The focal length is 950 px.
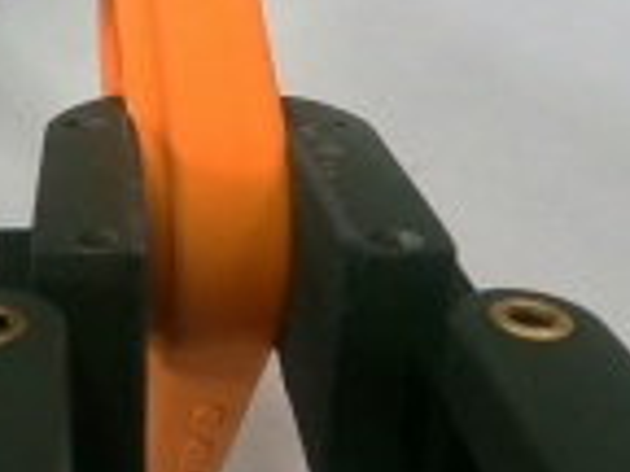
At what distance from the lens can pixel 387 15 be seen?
294mm

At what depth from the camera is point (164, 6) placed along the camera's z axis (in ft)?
0.281

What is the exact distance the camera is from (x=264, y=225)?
8.1cm

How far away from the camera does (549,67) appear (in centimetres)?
27.4

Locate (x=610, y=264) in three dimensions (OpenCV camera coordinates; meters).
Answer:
(0.070, 0.007, 0.250)

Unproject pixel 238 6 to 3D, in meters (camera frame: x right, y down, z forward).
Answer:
(-0.007, -0.021, 0.088)

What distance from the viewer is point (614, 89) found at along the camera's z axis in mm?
268

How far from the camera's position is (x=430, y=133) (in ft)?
0.901

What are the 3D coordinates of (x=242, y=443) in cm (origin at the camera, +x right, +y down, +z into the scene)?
(-2.0, 5.4, 25.3)

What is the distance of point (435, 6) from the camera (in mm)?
291

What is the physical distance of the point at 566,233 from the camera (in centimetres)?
25.5

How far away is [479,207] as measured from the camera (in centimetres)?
26.3
